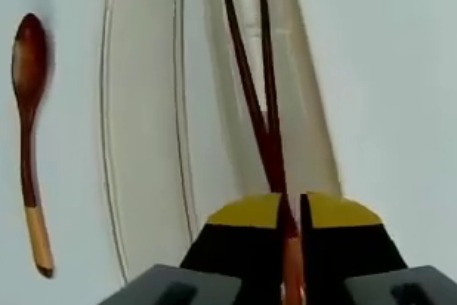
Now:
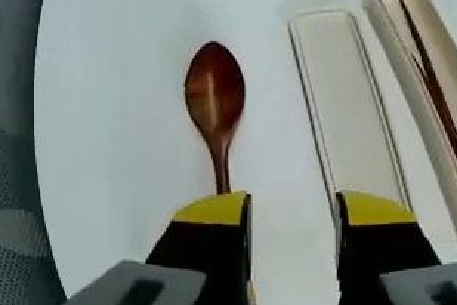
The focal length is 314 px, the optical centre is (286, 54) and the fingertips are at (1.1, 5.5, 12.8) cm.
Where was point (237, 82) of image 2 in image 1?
[40, 57]
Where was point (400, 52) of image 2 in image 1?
[222, 18]
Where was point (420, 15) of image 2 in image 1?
out of view
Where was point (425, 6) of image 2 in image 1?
out of view
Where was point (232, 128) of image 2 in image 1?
[36, 105]
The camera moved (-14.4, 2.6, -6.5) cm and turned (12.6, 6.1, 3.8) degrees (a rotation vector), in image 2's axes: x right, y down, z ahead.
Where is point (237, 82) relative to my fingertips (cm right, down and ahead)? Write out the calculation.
In image 1: (40, 57)
Lens distortion: too large to triangulate
Estimated depth ≈ 20.3 cm
Right of the camera = (x - centre x) × depth / focal length = (237 - 286) × 20.3 / 314 = -3.2 cm
Down from the camera = (y - centre y) × depth / focal length = (82 - 54) × 20.3 / 314 = 1.8 cm
From the fingertips = (right, down, depth) - fingertips = (-3.2, 1.8, 20.3) - (1.1, 5.5, 12.8) = (-4.3, -3.7, 7.5) cm
Between the fingers? no
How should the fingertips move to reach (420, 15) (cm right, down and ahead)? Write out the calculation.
In image 1: out of view, so can't triangulate
Estimated depth ≈ 24.9 cm
Right of the camera ≈ 11.4 cm
Down from the camera ≈ -3.3 cm
From the fingertips = (right, down, depth) - fingertips = (11.4, -3.3, 24.9) - (1.1, 5.5, 12.8) = (10.3, -8.8, 12.1) cm
Between the fingers? no
